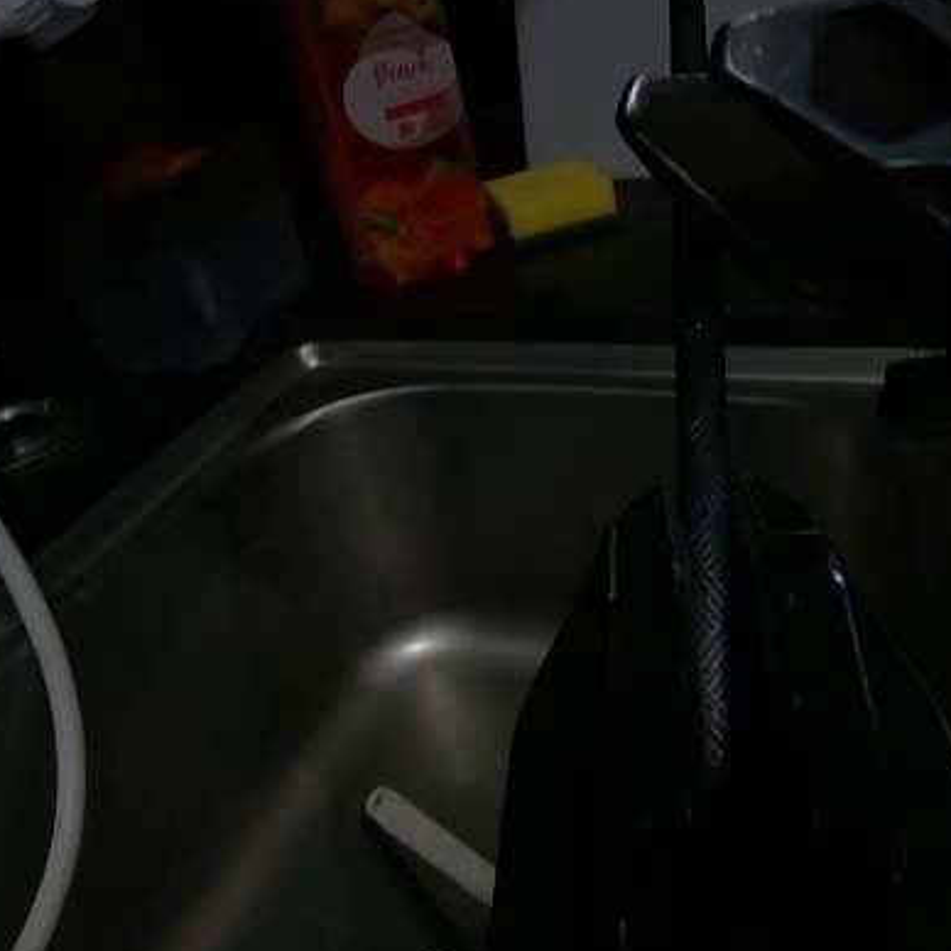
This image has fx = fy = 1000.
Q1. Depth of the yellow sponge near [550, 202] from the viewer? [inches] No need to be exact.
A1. 25 in

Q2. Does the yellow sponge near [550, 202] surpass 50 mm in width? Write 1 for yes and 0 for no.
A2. 1

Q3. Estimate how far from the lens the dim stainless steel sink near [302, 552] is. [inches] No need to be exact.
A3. 22 in

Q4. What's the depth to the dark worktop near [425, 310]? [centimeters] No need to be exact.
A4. 58 cm

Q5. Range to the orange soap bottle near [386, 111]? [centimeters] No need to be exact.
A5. 56 cm

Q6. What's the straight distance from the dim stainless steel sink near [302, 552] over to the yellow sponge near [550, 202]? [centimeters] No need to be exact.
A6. 26 cm

